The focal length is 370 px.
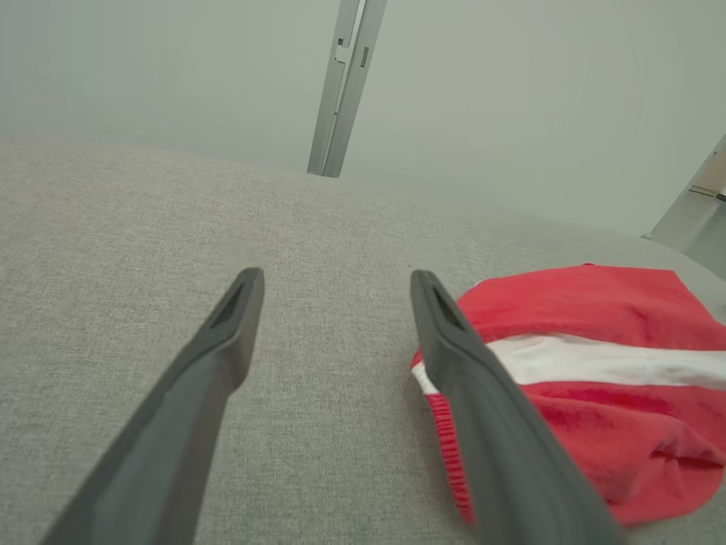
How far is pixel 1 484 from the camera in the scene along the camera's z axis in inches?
5.06

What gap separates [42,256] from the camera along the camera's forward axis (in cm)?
21.4

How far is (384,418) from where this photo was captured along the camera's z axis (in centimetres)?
20.4

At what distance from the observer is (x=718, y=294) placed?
505 millimetres

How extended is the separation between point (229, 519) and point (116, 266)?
0.554 ft

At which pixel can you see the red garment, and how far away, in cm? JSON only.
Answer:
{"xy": [597, 364], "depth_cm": 20.9}

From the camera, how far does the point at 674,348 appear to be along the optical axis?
0.239 meters

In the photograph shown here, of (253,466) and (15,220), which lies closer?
(253,466)

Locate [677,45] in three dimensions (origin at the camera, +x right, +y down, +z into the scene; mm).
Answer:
(668, -482, 797)

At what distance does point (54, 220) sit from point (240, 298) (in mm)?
250

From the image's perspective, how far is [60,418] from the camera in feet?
0.498

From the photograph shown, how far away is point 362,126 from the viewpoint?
0.748 meters

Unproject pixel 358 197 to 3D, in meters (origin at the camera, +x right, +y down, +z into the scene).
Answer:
(-0.005, -0.087, 0.425)

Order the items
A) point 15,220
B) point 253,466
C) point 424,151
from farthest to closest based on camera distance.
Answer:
point 424,151, point 15,220, point 253,466

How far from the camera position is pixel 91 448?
0.148 metres

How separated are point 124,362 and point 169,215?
14.4cm

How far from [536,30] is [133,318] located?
0.844 m

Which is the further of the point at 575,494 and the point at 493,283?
the point at 493,283
